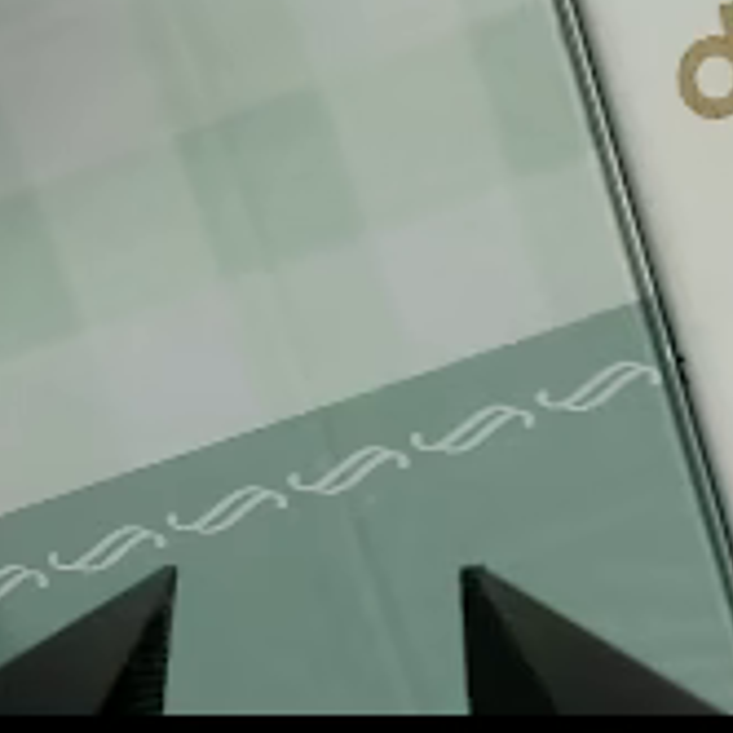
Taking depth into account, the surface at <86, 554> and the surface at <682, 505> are 0.170 meters apart.
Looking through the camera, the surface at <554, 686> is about 0.146 meters away.
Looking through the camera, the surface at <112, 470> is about 0.281 meters away.
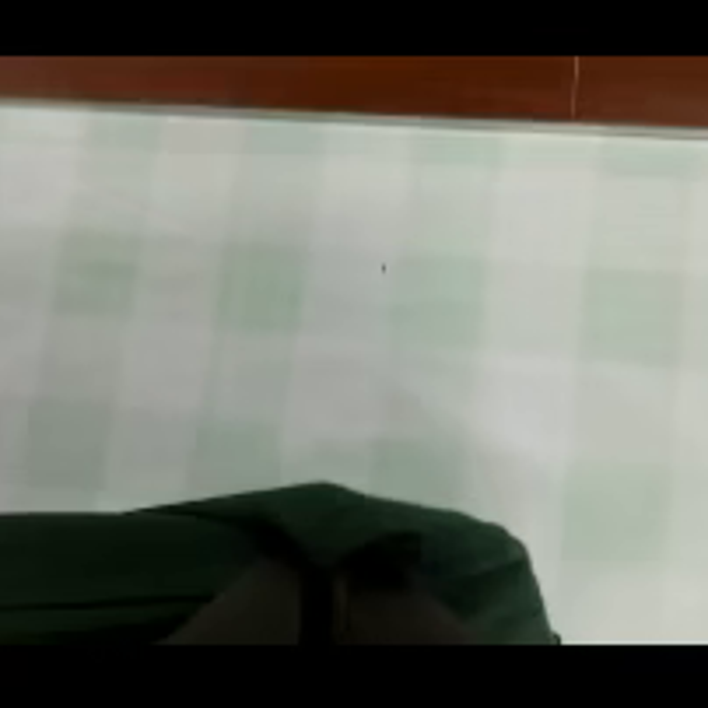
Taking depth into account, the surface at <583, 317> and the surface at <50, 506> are 0.245 meters apart.
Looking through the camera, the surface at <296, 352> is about 0.352 meters away.
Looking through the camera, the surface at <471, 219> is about 0.360 meters away.
